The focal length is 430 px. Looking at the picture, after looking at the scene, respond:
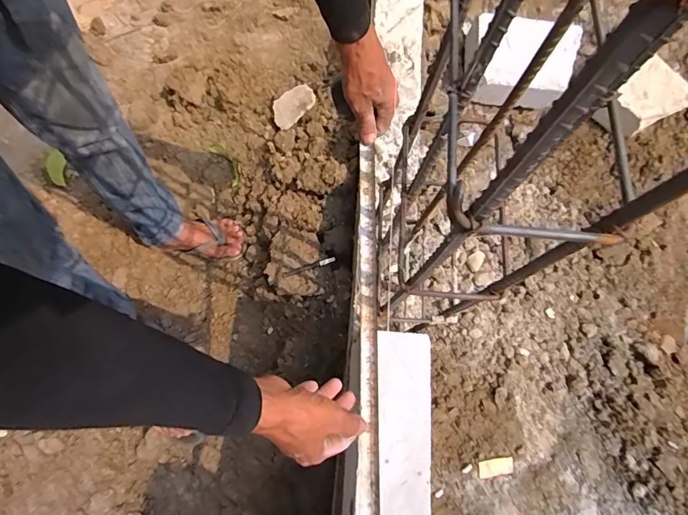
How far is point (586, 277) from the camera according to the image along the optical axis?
3.557ft

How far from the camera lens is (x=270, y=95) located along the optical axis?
117.5cm

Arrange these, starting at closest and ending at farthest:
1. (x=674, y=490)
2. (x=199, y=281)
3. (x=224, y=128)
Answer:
(x=674, y=490)
(x=199, y=281)
(x=224, y=128)

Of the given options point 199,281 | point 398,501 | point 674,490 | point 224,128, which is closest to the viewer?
point 398,501

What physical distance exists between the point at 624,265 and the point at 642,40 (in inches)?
46.88

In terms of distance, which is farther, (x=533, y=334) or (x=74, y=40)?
(x=533, y=334)

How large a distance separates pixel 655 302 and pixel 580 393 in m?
0.428

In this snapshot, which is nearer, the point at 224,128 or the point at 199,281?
the point at 199,281

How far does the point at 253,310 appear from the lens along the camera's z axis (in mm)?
981

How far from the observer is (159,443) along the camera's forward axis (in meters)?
0.859

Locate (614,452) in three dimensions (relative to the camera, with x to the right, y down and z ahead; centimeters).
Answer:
(51.5, 37.1, 81.1)

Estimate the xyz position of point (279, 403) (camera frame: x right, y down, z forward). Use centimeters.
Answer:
(-5.7, 12.9, 37.5)

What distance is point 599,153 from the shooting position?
3.737 feet

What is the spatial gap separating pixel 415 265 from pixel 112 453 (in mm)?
727

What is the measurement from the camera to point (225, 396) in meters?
0.331

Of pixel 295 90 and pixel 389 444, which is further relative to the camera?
pixel 295 90

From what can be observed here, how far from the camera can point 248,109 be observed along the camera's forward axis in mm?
1135

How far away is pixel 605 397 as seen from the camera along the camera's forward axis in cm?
87.7

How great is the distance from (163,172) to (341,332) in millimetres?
642

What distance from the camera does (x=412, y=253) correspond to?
814 millimetres

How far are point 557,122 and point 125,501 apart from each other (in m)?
1.004

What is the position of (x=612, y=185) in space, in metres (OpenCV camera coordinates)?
(0.718, -0.194, 1.140)

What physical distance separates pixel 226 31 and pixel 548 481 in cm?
137.4
